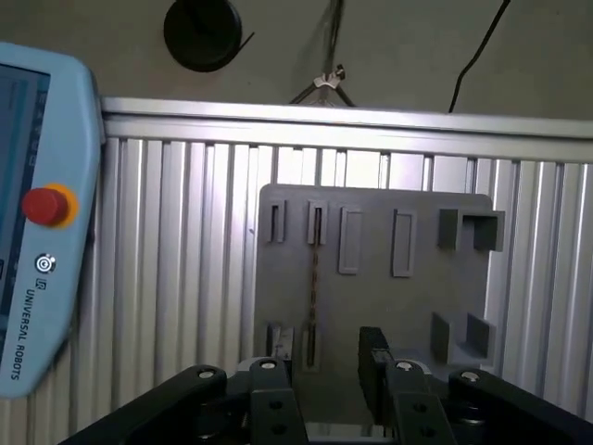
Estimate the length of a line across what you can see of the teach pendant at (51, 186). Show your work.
Real size ≈ 25.9 cm
Edges: (51, 52), (51, 362)
Size in the image = 362 − 52 = 310 px
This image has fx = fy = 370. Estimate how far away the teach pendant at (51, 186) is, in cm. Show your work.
Depth = focal length × real size ÷ size in the image = 370 × 25.9 ÷ 310 = 30.9 cm
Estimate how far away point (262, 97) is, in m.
1.143
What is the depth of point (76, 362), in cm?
34.4
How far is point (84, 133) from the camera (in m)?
0.297
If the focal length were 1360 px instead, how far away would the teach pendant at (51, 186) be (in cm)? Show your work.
Depth = focal length × real size ÷ size in the image = 1360 × 25.9 ÷ 310 = 113.6 cm
